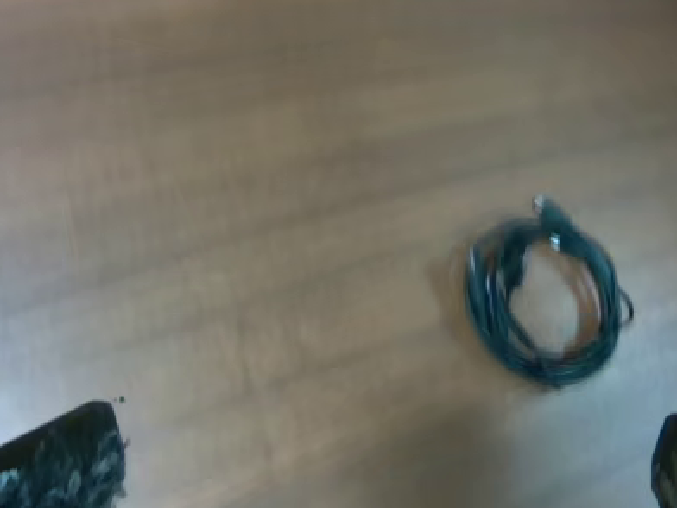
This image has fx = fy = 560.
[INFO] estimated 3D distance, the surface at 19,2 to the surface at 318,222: 259 millimeters
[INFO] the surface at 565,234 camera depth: 414 millimeters
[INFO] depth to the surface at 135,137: 388 millimeters
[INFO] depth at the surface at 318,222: 392 millimeters
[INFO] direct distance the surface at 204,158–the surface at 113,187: 61 millimeters
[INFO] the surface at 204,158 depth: 393 millimeters
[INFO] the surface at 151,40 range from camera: 414 millimeters
